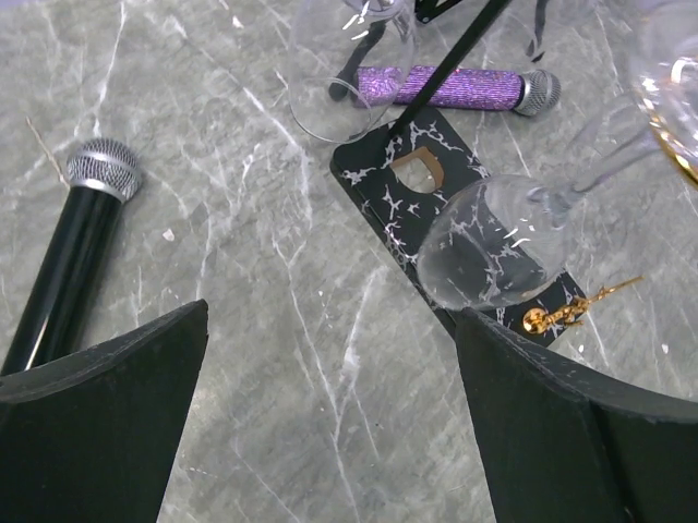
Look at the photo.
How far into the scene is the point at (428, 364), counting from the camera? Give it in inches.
approx. 14.6 inches
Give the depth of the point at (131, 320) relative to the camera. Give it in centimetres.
approx. 32.4 centimetres
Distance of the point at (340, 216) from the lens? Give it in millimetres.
approx. 401 millimetres
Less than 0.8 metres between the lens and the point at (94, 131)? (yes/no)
yes
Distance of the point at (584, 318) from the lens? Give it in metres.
approx. 0.430 metres
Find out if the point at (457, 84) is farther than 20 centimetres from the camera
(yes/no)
yes
